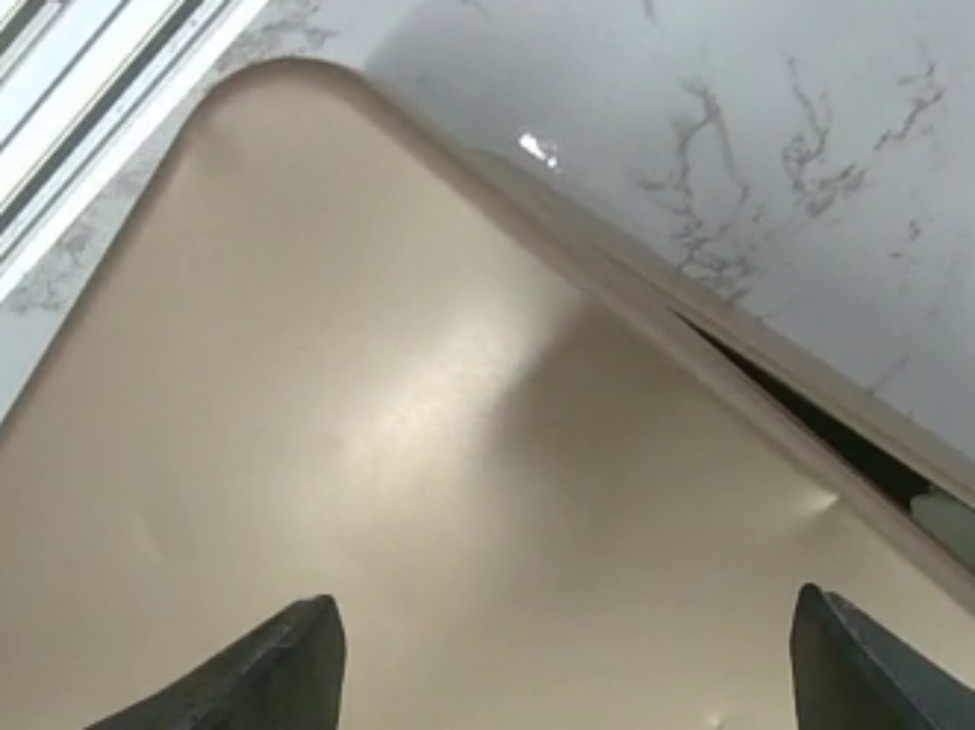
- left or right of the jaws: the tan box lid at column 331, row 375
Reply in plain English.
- Should be left.
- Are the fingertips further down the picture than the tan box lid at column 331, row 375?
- Yes.
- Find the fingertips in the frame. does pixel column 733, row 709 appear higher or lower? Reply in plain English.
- Pixel column 733, row 709 is lower in the frame.
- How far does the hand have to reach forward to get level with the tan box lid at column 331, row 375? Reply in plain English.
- 2.3 inches forward.
